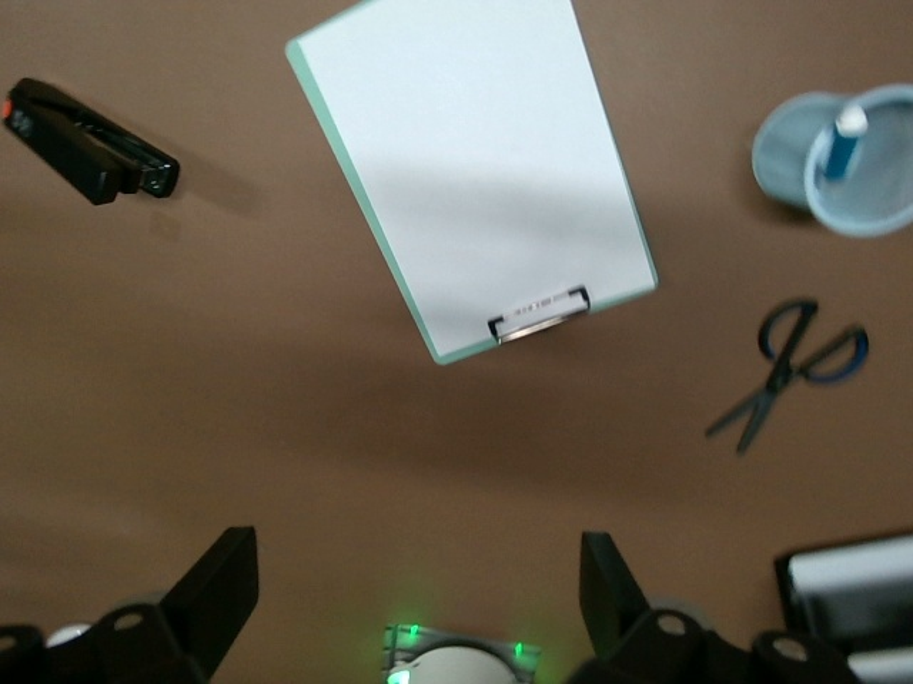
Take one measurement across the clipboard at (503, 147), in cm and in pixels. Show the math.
Physical span ≈ 22.0 cm
Edge pixels: (357, 199), (603, 112)
Apparent span = √((603 − 357)² + (199 − 112)²) = 261 px
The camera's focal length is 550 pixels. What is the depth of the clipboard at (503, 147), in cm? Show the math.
Distance = focal length × physical span / apparent span = 550 × 22.0 / 261 = 46.4 cm
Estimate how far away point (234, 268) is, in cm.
52.9
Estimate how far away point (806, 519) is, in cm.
57.1
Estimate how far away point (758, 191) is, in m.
0.457
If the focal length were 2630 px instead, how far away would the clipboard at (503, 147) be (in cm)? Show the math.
Distance = focal length × physical span / apparent span = 2630 × 22.0 / 261 = 221.7 cm
